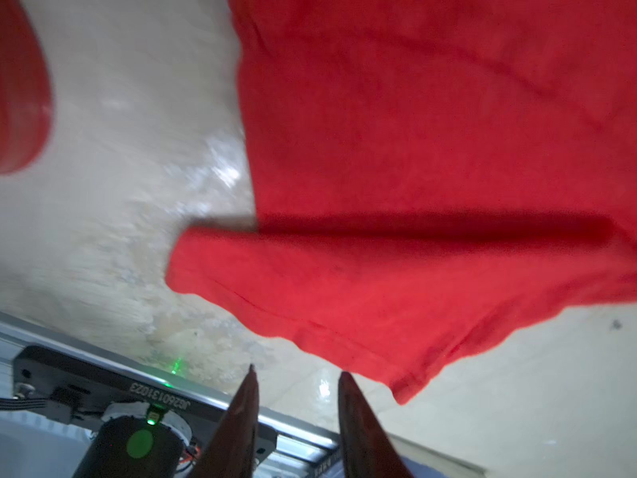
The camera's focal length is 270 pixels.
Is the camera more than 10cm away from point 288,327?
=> Yes.
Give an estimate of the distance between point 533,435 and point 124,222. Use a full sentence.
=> The straight-line distance between point 533,435 and point 124,222 is 31.2cm.
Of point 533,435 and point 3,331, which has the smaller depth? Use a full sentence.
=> In this photo, of point 533,435 and point 3,331, the one closer to the camera is point 3,331.
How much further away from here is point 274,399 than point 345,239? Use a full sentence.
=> With point 345,239 set to zero depth, point 274,399 sits at 7.3cm.
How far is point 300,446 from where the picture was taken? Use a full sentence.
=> Relative to the camera, point 300,446 sits at a depth of 23.6cm.
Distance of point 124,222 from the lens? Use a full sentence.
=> The range from the camera to point 124,222 is 12.3cm.
